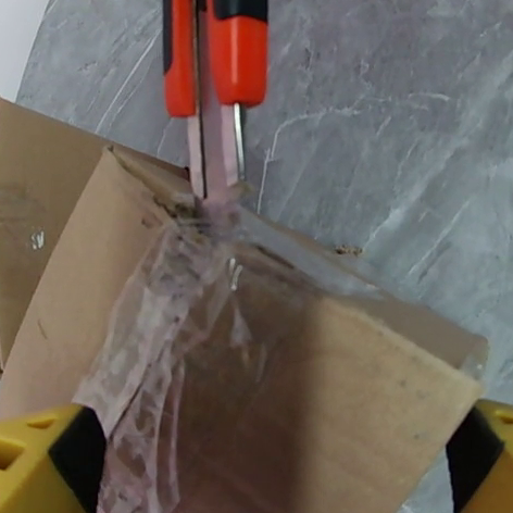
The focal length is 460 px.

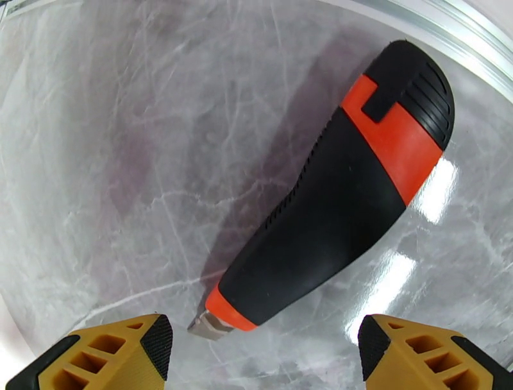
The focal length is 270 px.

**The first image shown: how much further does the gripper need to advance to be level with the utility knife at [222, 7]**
~4.8 cm

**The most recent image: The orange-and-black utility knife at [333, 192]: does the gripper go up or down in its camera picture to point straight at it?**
up

